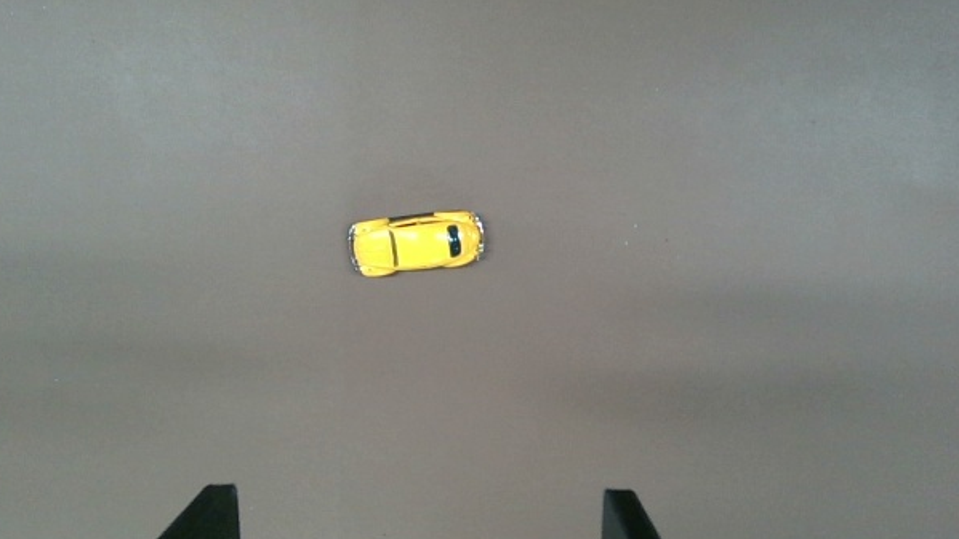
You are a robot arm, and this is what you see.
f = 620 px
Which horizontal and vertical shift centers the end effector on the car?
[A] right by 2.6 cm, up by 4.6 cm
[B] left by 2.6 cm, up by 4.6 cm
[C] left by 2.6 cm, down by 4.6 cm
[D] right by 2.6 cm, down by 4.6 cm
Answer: [B] left by 2.6 cm, up by 4.6 cm
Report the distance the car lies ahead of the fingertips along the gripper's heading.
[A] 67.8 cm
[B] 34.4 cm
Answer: [B] 34.4 cm
